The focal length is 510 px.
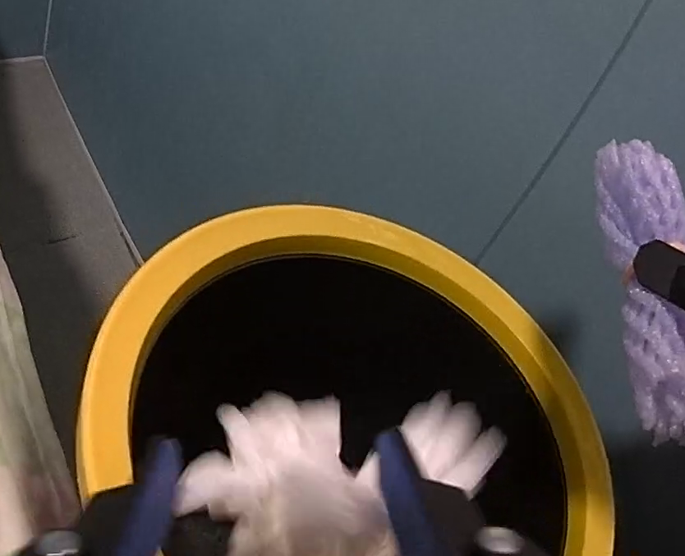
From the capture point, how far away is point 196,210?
2.310 ft

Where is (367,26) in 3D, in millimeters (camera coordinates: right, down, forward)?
(28, -222, 408)

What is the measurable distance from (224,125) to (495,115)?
380mm

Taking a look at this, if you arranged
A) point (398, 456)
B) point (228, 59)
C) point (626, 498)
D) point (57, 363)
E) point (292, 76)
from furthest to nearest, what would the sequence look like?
1. point (57, 363)
2. point (228, 59)
3. point (292, 76)
4. point (626, 498)
5. point (398, 456)

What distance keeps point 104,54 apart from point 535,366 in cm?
100.2

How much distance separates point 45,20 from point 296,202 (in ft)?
4.334

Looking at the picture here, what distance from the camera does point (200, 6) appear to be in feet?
1.959

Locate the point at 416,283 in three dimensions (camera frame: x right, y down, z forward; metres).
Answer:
(0.045, 0.003, 0.308)

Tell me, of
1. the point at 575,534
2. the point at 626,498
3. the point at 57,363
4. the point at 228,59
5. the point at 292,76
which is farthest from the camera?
the point at 57,363

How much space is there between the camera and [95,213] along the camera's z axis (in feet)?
3.120

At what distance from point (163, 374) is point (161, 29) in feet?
2.223

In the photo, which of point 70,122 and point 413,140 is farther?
point 70,122

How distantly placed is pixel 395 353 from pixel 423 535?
0.249 metres

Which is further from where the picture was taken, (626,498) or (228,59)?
(228,59)

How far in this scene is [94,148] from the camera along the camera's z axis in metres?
1.027

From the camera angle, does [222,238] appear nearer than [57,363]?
Yes

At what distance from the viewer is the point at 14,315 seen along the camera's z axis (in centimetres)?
26.1

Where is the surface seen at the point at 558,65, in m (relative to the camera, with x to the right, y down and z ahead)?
(0.148, -0.143, 0.297)

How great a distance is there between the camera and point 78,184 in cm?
99.0

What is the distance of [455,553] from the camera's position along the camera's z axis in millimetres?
76

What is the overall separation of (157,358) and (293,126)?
362 millimetres

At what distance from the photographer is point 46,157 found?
1.011 meters

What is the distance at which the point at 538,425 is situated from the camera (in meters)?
0.284
